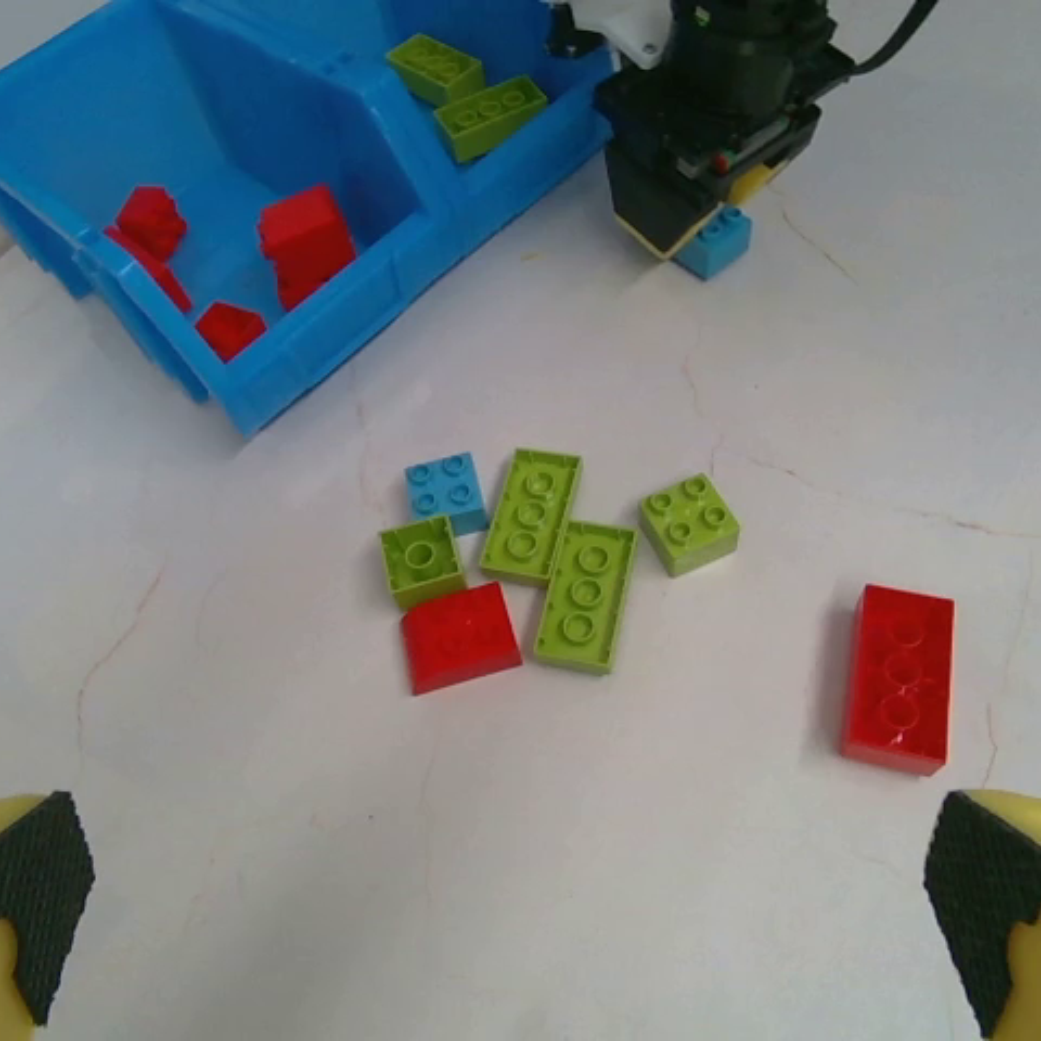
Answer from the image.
Q: After a left-right flip of the picture, where would the lime-green lego at (532, 510) sit relative to the red sloped lego at (903, 640): right or left?
A: right
Q: Scanning the image column by column from left to right, which do you reach first, the lime-green lego at (532, 510) or the red sloped lego at (903, 640)?
A: the lime-green lego
